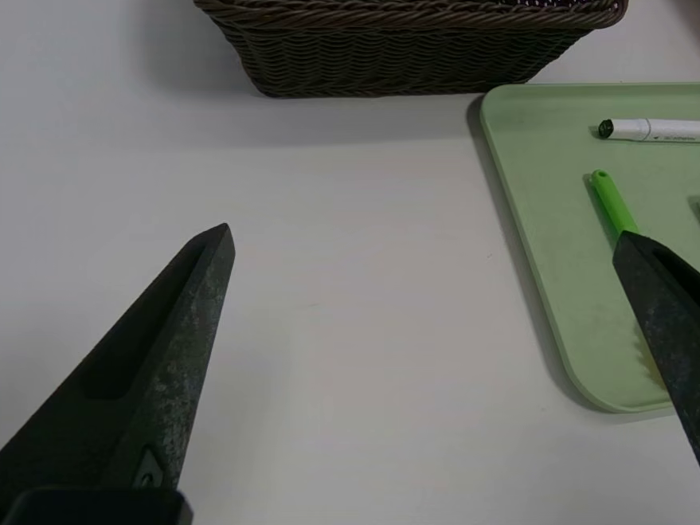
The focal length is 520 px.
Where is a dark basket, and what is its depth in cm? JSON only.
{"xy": [336, 32], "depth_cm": 31.4}
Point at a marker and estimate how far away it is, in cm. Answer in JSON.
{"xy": [629, 130], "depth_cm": 40.8}
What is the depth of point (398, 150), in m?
0.386
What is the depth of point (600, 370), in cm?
31.5
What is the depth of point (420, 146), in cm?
39.1
